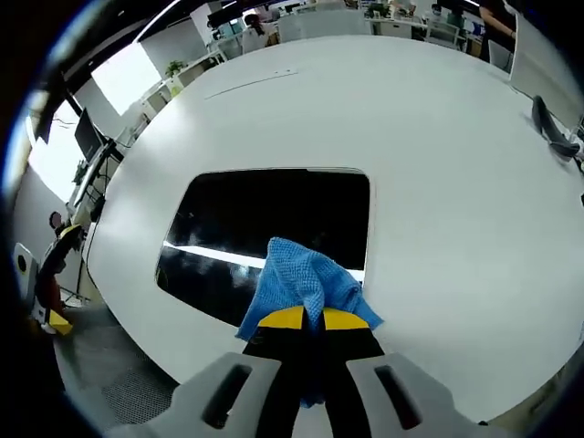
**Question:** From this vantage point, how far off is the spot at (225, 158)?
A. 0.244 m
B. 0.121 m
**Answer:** A.

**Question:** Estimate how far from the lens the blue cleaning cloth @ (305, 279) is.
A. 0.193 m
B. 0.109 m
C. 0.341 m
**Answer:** B.

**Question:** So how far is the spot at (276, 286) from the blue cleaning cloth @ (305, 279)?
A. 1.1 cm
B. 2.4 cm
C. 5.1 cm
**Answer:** B.

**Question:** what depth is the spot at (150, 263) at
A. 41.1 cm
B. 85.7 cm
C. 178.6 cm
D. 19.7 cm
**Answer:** D.

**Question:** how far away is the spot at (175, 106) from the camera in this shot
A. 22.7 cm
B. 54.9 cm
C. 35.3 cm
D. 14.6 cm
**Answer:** B.

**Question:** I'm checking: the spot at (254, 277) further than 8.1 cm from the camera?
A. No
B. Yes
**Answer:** B.

